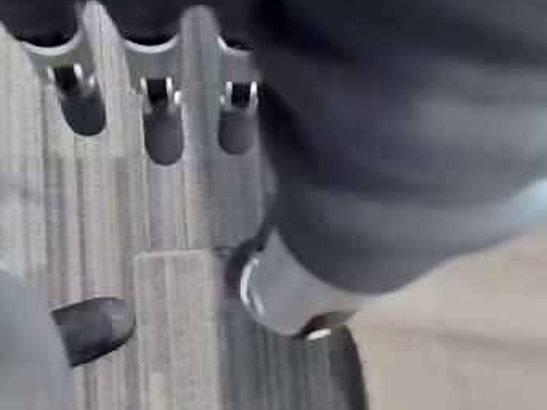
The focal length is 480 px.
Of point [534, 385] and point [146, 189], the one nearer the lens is point [534, 385].
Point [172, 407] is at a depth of 0.545 m.
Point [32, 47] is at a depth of 0.114 m.
